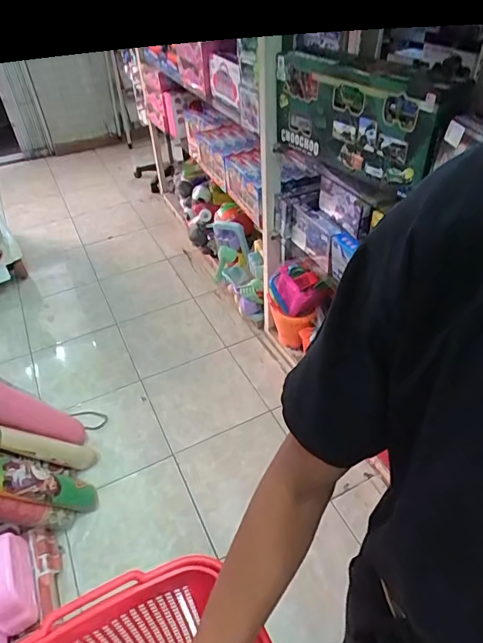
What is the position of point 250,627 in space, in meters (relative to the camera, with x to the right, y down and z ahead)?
(0.008, 0.269, 0.387)

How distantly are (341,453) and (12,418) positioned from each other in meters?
1.224

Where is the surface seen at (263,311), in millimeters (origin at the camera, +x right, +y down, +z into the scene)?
(94, -41, 1891)

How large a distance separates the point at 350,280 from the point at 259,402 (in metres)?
1.418

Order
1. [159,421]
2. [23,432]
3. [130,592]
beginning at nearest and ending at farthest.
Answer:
[130,592]
[23,432]
[159,421]

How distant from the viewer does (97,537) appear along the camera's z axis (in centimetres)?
134.7

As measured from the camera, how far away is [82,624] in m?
0.451

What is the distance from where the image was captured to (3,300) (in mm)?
2209

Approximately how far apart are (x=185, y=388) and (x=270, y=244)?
0.656 meters

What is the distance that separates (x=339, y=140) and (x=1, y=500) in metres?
1.319

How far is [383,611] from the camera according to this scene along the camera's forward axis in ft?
1.474

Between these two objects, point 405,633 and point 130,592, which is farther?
point 130,592

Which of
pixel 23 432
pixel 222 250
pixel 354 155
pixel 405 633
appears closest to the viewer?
pixel 405 633

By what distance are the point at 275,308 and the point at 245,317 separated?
0.358 metres

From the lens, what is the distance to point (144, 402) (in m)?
1.709

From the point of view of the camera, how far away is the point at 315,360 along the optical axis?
13.39 inches

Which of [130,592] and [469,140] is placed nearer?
[130,592]

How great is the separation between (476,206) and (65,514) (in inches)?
56.98

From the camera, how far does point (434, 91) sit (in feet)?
2.938

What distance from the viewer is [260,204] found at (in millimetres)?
1513

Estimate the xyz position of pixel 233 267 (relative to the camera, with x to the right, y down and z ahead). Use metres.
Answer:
(-0.036, -0.243, 1.973)

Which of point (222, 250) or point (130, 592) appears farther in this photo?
point (222, 250)

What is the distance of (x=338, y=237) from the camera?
120.6 cm
